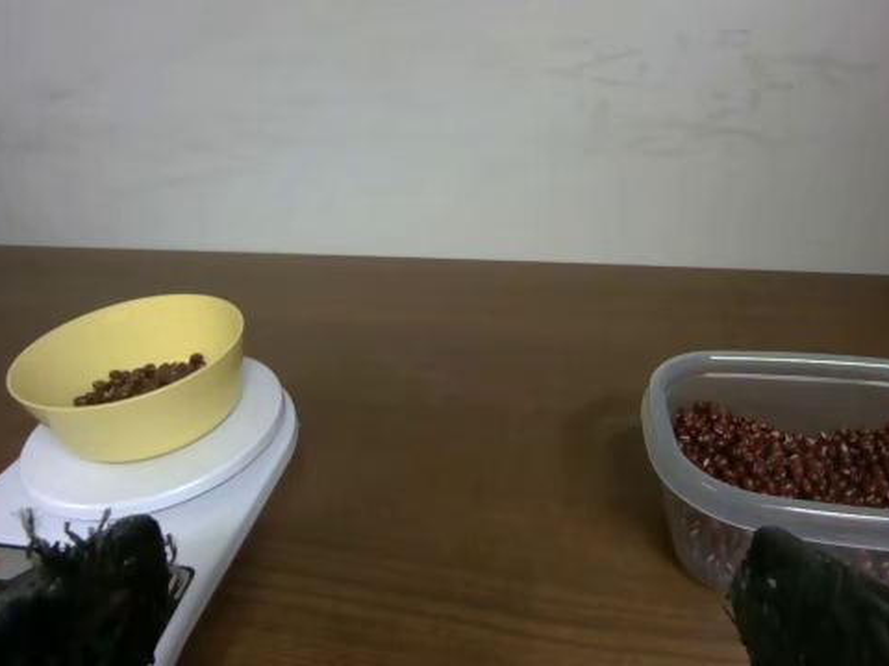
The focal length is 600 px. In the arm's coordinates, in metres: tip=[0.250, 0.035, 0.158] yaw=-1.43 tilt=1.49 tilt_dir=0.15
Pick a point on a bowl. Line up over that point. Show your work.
Bowl: pixel (150, 330)
Where the gripper would land: below the image
Gap right in the image ≈ -0.203 m
Gap up in the image ≈ 0.264 m
Image right, in the arm's axes = (cos(yaw), sin(yaw)) = (cos(-1.43), sin(-1.43)) = (0.140, -0.990)
Image up, in the arm's axes = (-sin(yaw), cos(yaw)) = (0.990, 0.140)
Move = gap right × image right + gap up × image up = -0.203 × (0.140, -0.990) + 0.264 × (0.990, 0.140) = (0.233, 0.238) m
New position = tip + move = (0.250, 0.035) + (0.233, 0.238) = (0.483, 0.273) m
Distance to move = √(0.233² + 0.238²) = 0.333 m
Lined up already (within 0.02 m)? 0.333 ≥ 0.02, so no
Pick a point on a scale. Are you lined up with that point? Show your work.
Scale: pixel (202, 487)
Where the gripper would land: below the image
Gap right in the image ≈ -0.139 m
Gap up in the image ≈ 0.160 m
Image right, in the arm's axes = (cos(yaw), sin(yaw)) = (cos(-1.43), sin(-1.43)) = (0.140, -0.990)
Image up, in the arm's axes = (-sin(yaw), cos(yaw)) = (0.990, 0.140)
Move = gap right × image right + gap up × image up = -0.139 × (0.140, -0.990) + 0.160 × (0.990, 0.140) = (0.139, 0.160) m
New position = tip + move = (0.250, 0.035) + (0.139, 0.160) = (0.389, 0.195) m
Distance to move = √(0.139² + 0.160²) = 0.212 m
Lined up (within 0.02 m)? 0.212 ≥ 0.02, so no
